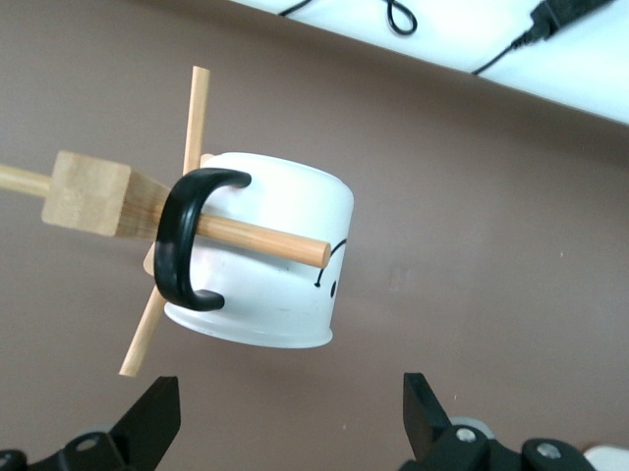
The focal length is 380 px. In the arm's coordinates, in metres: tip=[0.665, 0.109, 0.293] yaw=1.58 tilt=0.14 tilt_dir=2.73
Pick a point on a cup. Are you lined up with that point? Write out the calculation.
Cup: pixel (278, 304)
Spot straight below the gripper: (295, 301)
Gap right in the image: about -0.007 m
Gap up in the image: about 0.032 m
Image right, in the arm's axes = (cos(yaw), sin(yaw)) = (cos(1.58), sin(1.58)) = (-0.009, 1.000)
Image up, in the arm's axes = (-sin(yaw), cos(yaw)) = (-1.000, -0.009)
Move = gap right * image right + gap up * image up = -0.007 * (-0.009, 1.000) + 0.032 * (-1.000, -0.009) = (-0.032, -0.007) m
New position = tip + move = (0.665, 0.109) + (-0.032, -0.007) = (0.633, 0.102) m
Distance to move = sqrt((-0.032)^2 + (-0.007)^2) = 0.033 m
Lined up (within 0.02 m)? 0.033 >= 0.02, so no
